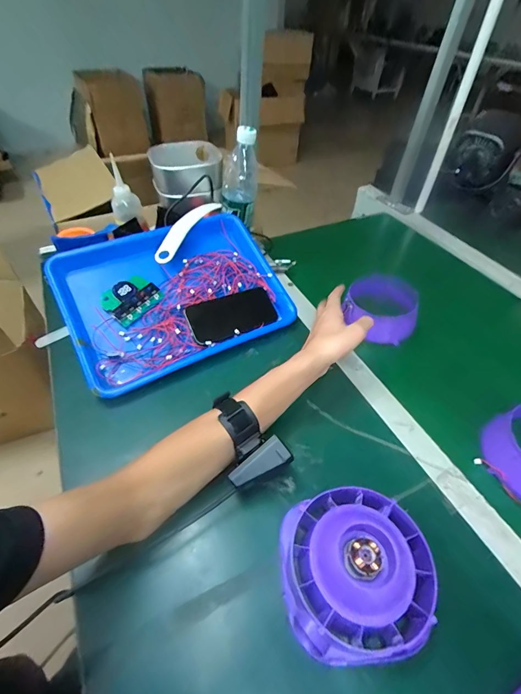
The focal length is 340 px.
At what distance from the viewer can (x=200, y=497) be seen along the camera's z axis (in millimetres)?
378

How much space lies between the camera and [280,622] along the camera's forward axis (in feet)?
1.060

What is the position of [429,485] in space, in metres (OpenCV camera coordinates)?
(0.202, 0.165, 0.403)

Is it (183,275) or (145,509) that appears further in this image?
(183,275)

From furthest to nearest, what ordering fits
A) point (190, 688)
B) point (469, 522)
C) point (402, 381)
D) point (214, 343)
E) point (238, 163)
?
point (402, 381), point (238, 163), point (214, 343), point (469, 522), point (190, 688)

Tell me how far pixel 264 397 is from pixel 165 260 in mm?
305

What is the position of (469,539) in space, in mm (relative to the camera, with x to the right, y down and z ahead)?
(225, 208, 364)

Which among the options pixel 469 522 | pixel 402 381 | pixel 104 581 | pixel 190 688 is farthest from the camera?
pixel 402 381

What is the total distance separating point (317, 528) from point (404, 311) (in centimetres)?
36.0

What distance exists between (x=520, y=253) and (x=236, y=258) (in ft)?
2.489

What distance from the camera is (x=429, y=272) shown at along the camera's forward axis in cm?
99.2

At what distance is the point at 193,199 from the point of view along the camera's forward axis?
671 millimetres

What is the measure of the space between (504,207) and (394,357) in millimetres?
509

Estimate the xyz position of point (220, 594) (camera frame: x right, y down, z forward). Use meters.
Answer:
(-0.039, 0.240, 0.327)

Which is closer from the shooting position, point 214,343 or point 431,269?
point 214,343

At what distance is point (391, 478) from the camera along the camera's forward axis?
410mm

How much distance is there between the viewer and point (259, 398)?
387mm

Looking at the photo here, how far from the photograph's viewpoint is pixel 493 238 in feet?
2.919

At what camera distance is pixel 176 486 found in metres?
0.337

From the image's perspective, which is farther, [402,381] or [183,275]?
[402,381]

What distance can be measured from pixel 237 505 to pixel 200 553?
0.060 meters

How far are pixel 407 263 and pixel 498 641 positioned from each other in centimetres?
90.0

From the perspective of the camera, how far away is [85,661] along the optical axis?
29.2 cm
